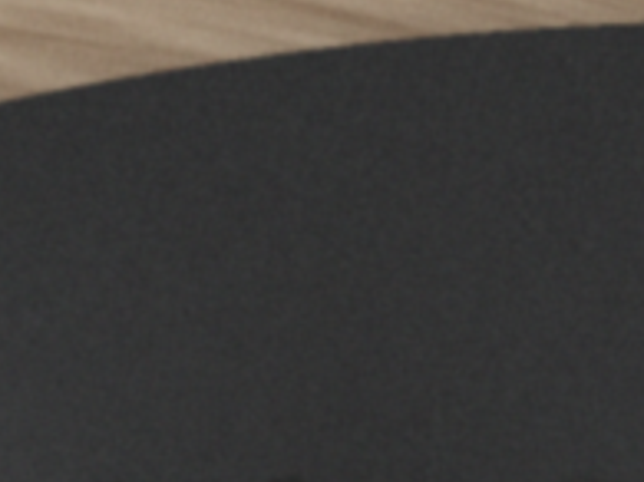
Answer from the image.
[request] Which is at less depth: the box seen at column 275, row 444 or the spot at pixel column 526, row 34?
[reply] The box seen at column 275, row 444, by the look of it.
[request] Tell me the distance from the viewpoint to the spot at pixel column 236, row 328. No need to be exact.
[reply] The spot at pixel column 236, row 328 sits about 13cm away.
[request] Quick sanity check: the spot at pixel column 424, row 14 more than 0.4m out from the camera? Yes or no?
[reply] No
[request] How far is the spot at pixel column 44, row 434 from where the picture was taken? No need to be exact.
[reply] 12cm.
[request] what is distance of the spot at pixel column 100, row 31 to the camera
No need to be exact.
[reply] 18cm.
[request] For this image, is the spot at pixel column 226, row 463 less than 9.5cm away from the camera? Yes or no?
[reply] No
